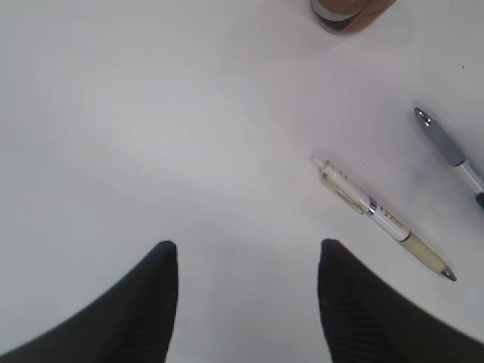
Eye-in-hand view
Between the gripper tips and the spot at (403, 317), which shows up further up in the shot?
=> The gripper tips are further up in the shot.
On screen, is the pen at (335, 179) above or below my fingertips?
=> The pen at (335, 179) appears above the fingertips in the image.
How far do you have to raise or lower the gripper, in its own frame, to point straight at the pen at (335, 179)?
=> The up/down move of the end effector in its own frame that lines it up with the pen at (335, 179) is 3.5 cm down.
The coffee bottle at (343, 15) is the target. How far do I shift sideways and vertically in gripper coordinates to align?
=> Shift 6.7 cm to the right and 7.9 cm up.
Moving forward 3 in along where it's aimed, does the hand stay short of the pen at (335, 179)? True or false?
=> True
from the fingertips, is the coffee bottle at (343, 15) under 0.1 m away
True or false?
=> False
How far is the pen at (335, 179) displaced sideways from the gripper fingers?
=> Maybe 6.7 cm to the right.
